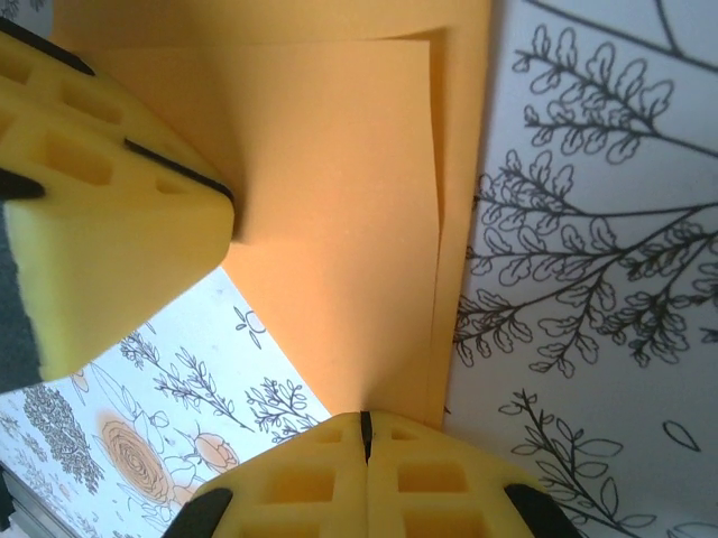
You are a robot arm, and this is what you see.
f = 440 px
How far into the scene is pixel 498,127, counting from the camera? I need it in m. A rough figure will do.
0.06
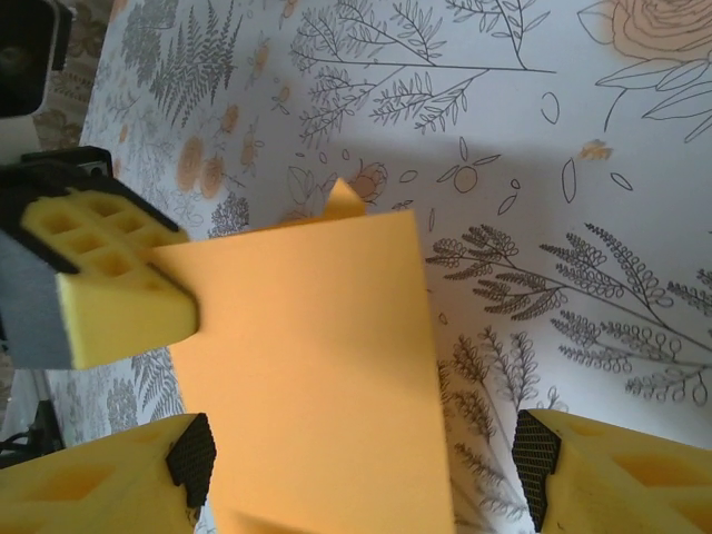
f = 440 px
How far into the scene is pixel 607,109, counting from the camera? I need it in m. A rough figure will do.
0.12
